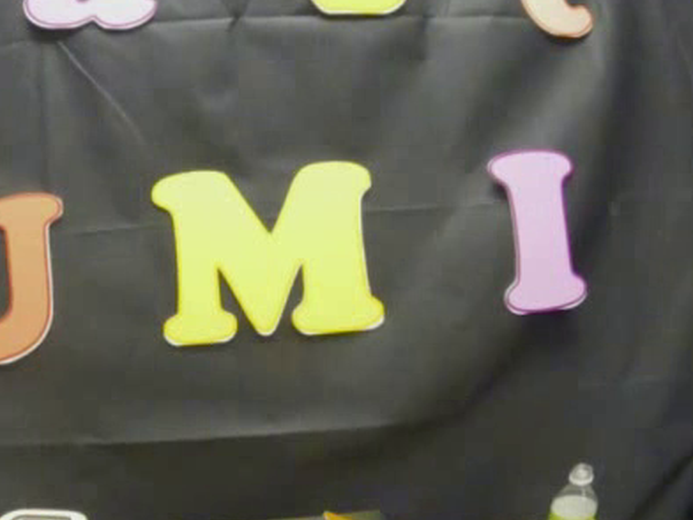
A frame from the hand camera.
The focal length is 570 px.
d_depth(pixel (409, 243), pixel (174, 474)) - 13.7 cm
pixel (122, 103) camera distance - 87.3 cm
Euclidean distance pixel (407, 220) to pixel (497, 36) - 48.6 cm
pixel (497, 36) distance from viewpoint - 102.4 cm
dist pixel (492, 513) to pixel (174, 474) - 58.9 cm
